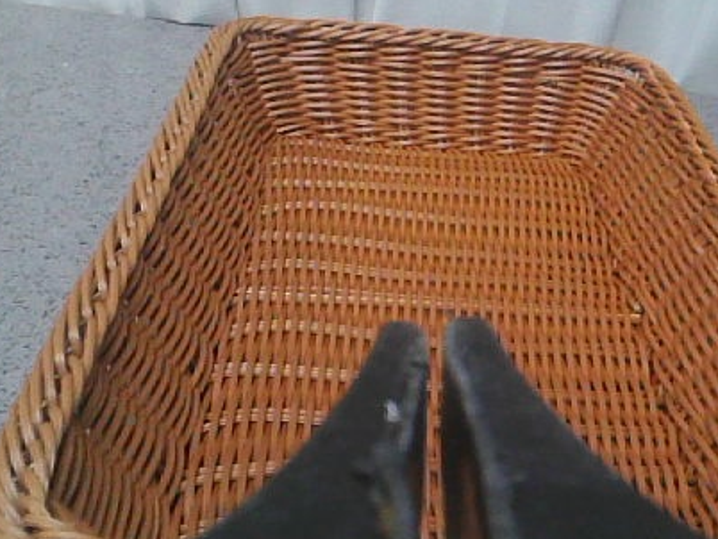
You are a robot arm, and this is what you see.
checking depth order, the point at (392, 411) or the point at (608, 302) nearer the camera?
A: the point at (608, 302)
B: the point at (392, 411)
B
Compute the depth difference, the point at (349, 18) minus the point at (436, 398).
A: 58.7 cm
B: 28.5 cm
B
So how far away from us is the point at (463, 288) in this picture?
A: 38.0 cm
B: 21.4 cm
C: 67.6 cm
A
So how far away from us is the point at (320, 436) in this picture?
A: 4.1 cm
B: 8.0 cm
B
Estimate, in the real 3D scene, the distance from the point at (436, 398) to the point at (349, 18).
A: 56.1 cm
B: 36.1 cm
B
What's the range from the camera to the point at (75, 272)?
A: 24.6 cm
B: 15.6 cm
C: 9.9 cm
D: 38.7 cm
D
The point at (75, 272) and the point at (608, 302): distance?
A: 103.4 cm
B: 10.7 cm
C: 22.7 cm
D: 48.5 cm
C
